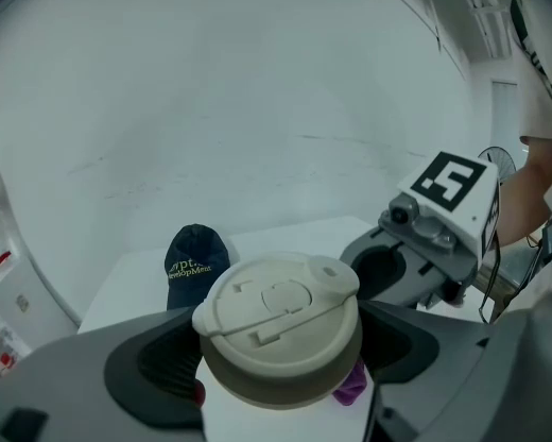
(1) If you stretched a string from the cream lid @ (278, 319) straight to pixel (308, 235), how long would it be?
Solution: 19.1 in.
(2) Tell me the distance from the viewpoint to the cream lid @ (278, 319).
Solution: 2.7 in.
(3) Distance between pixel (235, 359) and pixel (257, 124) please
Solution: 21.4 in.
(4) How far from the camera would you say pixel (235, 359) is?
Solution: 2.3 in.
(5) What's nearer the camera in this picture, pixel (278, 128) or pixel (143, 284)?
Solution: Pixel (143, 284).
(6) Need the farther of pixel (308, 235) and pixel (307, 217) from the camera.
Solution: Pixel (307, 217).
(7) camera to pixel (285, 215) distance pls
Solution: 23.8 in.
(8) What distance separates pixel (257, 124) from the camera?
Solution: 18.1 in.
